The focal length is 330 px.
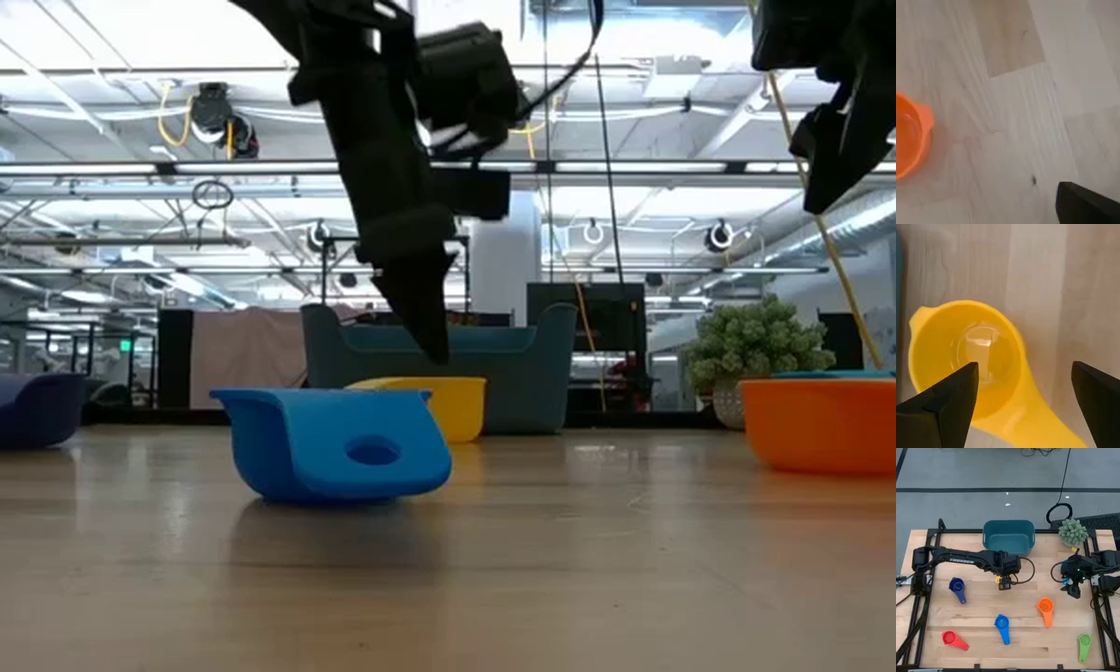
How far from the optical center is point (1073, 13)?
29.1 cm

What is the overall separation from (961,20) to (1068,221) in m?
0.229

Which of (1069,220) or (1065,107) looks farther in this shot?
(1065,107)

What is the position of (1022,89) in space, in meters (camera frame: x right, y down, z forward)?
(0.010, -0.018, 0.279)

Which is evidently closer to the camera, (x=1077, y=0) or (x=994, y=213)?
(x=994, y=213)

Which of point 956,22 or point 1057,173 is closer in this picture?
point 1057,173

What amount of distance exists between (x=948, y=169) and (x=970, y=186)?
0.023m

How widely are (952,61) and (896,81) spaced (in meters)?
0.053

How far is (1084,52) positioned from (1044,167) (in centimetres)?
9.9

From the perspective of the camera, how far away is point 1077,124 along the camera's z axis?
273 mm

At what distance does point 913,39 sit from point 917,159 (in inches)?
4.65

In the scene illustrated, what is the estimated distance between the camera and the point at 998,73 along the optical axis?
11.07 inches

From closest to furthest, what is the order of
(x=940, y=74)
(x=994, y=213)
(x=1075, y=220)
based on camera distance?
(x=1075, y=220), (x=994, y=213), (x=940, y=74)

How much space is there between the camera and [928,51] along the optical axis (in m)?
0.285

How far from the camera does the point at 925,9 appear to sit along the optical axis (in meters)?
0.293

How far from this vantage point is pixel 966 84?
27.9 centimetres

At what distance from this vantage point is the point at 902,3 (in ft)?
0.964

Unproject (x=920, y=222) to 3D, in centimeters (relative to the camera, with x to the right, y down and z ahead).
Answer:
(-7.2, 9.2, 25.6)

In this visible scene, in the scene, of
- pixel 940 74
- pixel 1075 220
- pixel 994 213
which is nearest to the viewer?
pixel 1075 220

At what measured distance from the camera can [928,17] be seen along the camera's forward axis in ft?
0.955

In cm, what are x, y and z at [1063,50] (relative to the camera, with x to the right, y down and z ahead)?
(4.3, -5.0, 28.5)

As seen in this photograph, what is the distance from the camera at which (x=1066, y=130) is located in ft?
0.894

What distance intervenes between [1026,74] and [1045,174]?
8.3cm
